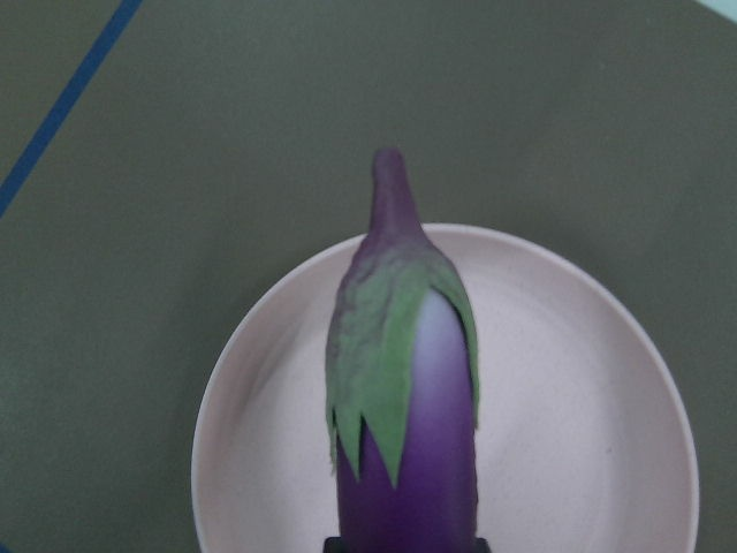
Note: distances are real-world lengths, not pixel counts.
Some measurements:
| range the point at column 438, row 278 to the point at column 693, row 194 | 0.179 m |
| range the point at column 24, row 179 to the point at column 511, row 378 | 0.272 m |
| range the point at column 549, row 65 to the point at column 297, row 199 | 0.133 m |
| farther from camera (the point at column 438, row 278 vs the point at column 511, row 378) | the point at column 511, row 378 |
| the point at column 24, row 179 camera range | 0.287 m |
